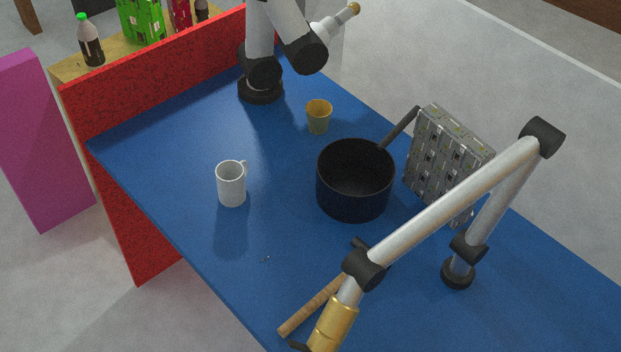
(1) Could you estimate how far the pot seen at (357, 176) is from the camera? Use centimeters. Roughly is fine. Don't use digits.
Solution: One hundred fifty-four centimetres
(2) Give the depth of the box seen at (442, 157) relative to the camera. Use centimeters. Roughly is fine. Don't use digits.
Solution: One hundred thirty-four centimetres
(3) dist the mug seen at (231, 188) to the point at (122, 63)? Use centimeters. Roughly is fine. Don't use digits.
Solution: Forty-eight centimetres
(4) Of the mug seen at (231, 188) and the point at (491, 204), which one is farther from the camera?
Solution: The mug seen at (231, 188)
